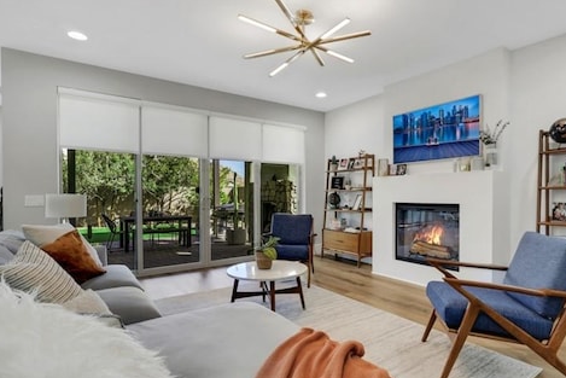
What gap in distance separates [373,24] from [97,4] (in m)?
2.46

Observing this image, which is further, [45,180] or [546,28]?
[45,180]

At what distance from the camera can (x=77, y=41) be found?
375 cm

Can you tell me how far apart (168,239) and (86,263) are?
9.74 ft

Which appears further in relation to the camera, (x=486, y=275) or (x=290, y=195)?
(x=290, y=195)

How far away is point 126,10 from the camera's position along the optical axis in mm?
3093

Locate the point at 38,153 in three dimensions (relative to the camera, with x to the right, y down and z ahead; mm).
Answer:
(-2826, -399, 4106)

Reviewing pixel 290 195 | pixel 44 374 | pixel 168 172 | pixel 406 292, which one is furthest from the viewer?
pixel 290 195

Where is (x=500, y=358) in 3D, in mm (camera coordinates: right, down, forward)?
(1536, 1192, 2105)

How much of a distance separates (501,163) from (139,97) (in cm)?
467

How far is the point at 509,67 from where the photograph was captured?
3.46 meters

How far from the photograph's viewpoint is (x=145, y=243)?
16.8 feet

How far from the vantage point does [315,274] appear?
4.59 meters

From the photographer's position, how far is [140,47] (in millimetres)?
3848

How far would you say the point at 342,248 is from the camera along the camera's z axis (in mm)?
5380

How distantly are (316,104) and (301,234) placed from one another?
2.61 m

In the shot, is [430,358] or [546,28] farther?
[546,28]

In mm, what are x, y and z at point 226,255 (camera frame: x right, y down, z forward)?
(-927, 1136, 5593)

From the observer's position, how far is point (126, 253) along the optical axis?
4926 millimetres

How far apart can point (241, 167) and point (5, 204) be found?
9.88 ft

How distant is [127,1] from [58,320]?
2.96 meters

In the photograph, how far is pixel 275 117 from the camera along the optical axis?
585cm

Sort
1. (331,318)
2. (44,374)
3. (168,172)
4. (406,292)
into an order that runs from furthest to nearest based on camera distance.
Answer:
(168,172)
(406,292)
(331,318)
(44,374)
